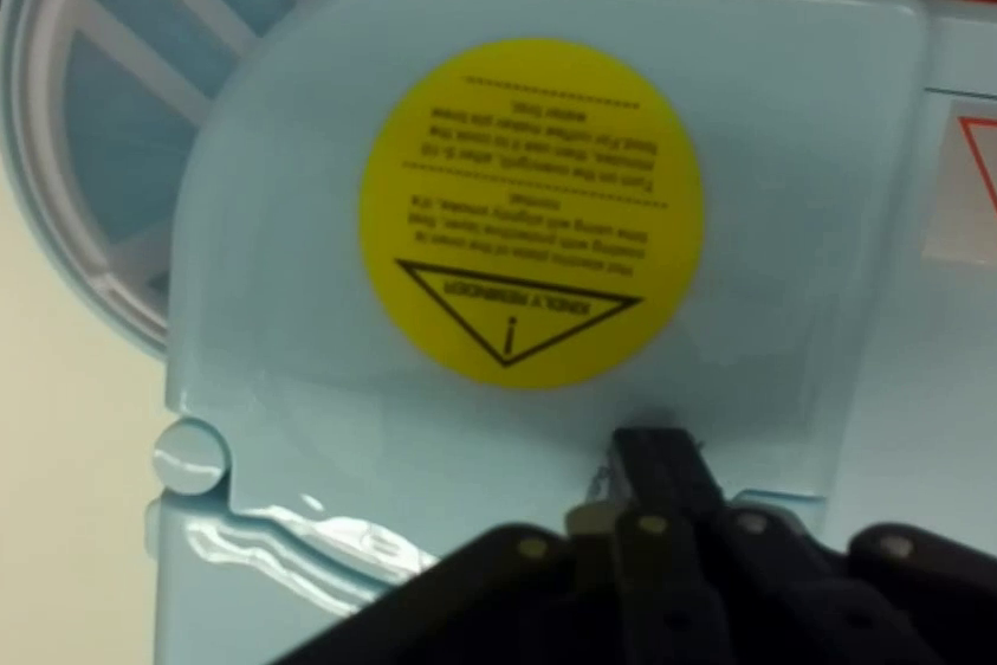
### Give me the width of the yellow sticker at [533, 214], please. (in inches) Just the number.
2.5

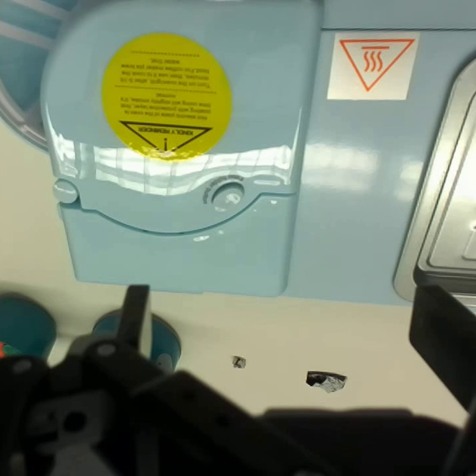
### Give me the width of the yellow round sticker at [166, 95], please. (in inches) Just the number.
2.5

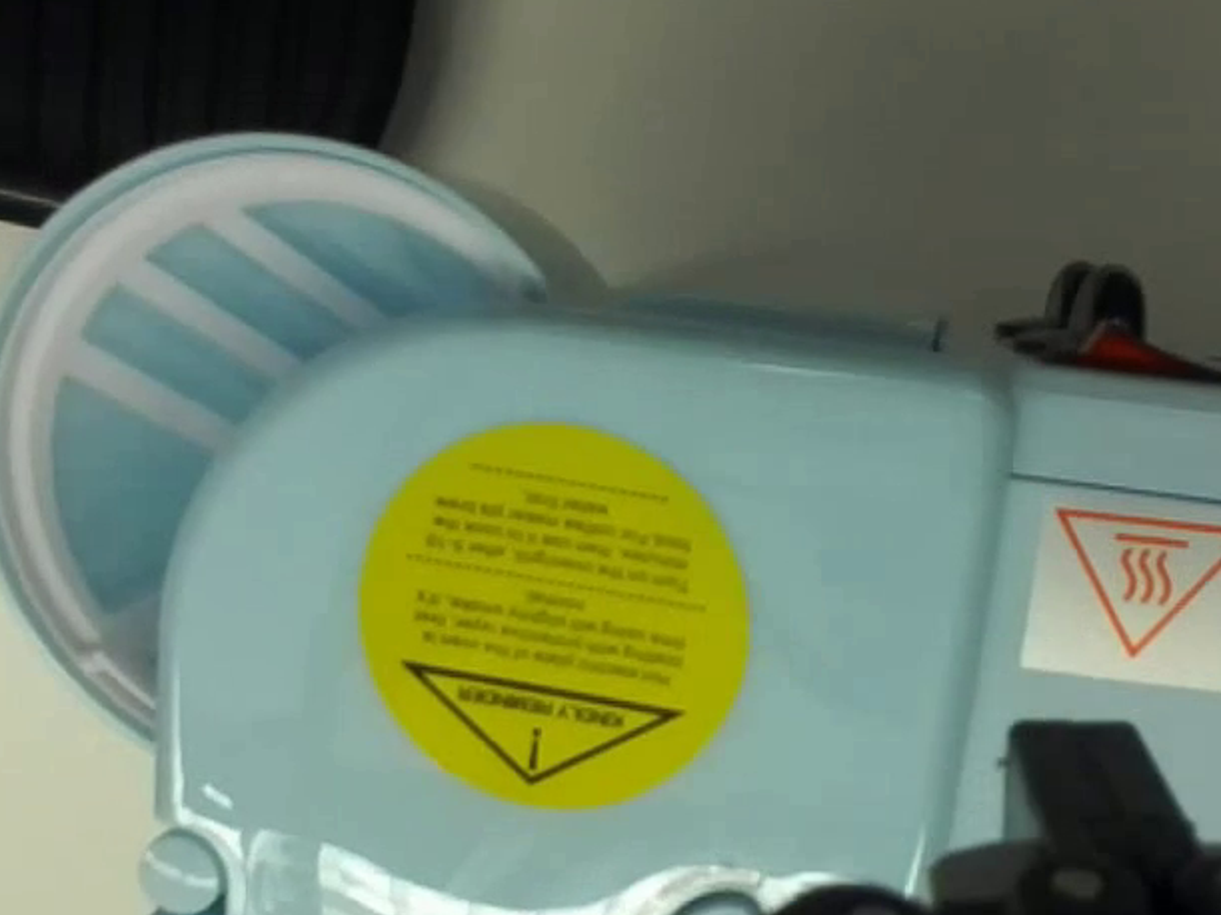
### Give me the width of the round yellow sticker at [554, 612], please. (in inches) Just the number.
2.5

